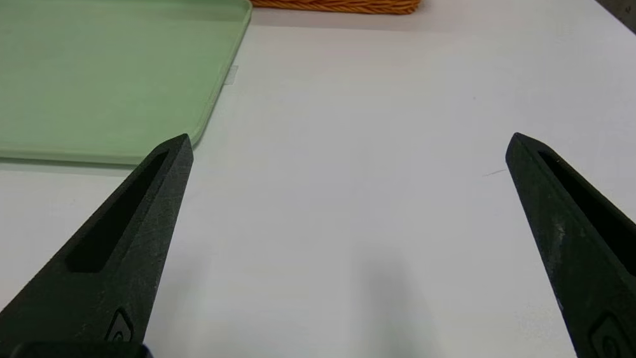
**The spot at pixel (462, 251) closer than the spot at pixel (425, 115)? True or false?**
True

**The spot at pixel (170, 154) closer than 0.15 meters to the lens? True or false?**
True

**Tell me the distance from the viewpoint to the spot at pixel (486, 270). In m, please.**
About 0.212 meters

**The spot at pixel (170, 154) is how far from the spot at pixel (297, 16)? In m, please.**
About 0.370 meters

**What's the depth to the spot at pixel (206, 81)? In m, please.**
About 0.333 meters

